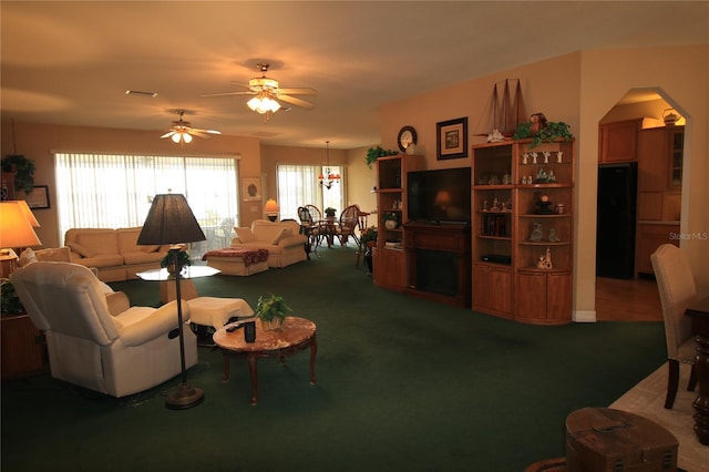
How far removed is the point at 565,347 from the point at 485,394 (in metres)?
1.30

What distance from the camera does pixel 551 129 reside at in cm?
436

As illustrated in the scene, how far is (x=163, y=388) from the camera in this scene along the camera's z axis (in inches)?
129

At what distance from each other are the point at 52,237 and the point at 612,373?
864 cm

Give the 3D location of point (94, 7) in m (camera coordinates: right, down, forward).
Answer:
(-1.84, -1.62, 3.09)

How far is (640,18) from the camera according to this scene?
357cm

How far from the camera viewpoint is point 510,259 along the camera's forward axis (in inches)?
191

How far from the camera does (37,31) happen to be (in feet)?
11.5

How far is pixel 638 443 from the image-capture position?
5.05 feet

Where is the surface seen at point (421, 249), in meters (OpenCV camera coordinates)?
(0.89, 0.18, 5.78)

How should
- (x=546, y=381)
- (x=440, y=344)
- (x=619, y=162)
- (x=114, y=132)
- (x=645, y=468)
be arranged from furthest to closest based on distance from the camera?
1. (x=114, y=132)
2. (x=619, y=162)
3. (x=440, y=344)
4. (x=546, y=381)
5. (x=645, y=468)

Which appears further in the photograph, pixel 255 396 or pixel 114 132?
pixel 114 132

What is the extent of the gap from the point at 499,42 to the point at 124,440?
428 centimetres

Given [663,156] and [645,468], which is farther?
[663,156]

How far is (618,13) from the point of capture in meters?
3.47

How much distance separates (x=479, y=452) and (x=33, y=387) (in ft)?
10.8

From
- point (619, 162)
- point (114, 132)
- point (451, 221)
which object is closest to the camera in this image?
point (451, 221)

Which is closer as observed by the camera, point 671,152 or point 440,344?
point 440,344

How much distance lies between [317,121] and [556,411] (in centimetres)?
641

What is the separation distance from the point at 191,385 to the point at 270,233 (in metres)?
5.57

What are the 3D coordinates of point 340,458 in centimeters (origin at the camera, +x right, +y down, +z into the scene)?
(-8, 121, 238)

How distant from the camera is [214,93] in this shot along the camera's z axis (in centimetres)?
573

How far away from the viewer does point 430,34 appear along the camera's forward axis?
3760 mm
